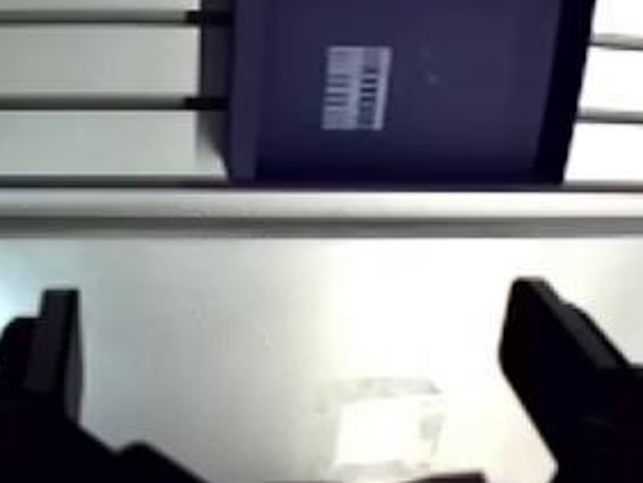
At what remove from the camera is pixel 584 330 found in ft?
0.50

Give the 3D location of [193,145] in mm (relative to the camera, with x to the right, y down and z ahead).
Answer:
(-74, -56, 503)

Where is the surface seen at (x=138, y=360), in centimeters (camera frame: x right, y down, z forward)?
(-11.7, 7.8, 55.7)

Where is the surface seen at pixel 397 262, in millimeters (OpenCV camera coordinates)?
(48, 13, 563)

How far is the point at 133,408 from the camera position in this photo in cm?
57.7

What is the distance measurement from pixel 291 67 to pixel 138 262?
14.8cm

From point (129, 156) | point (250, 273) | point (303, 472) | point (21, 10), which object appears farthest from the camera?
point (303, 472)

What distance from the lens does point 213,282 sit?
54.1 cm

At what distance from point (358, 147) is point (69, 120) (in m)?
0.17

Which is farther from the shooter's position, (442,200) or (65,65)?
(442,200)

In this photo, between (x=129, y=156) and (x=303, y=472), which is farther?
(x=303, y=472)

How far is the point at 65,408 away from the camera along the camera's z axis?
0.13 m

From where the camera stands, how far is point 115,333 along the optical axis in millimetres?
542

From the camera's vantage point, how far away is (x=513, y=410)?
25.51 inches

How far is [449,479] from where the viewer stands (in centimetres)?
67.1

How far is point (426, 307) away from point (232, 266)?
13.8 cm

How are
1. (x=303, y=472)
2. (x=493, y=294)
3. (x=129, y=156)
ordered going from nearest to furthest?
(x=129, y=156) → (x=493, y=294) → (x=303, y=472)

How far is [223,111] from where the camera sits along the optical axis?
19.58 inches

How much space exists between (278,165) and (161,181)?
7.0cm

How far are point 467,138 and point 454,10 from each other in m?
0.08

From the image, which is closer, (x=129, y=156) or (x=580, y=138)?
(x=129, y=156)

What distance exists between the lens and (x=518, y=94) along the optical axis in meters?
0.52

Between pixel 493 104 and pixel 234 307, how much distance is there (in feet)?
0.67
